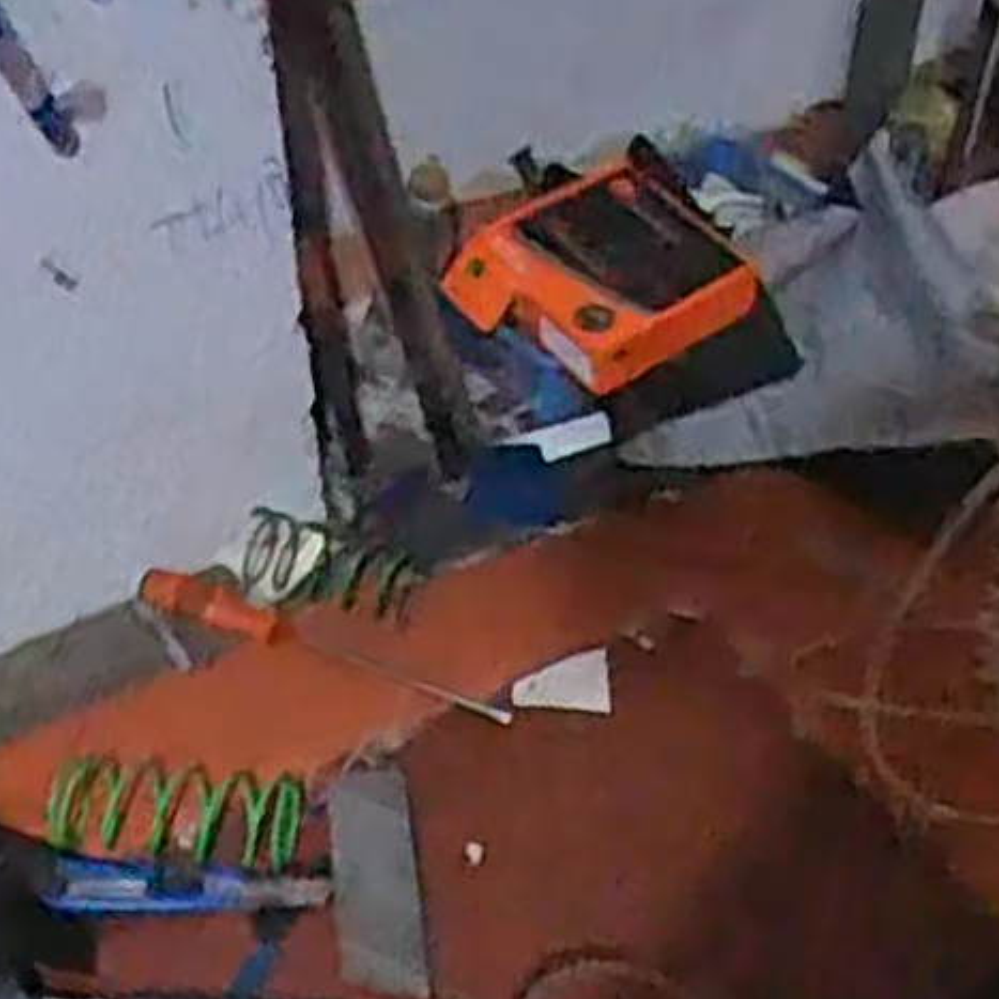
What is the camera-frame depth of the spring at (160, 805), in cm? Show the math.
Edge pixels: (43, 801), (303, 826)
Actual size across the view ≈ 15.4 cm
Size in the image = √((303 − 43)² + (826 − 801)²) = 261 px
Focal length ≈ 1570 px
Distance = focal length × actual size / size in the image = 1570 × 15.4 / 261 = 92.6 cm
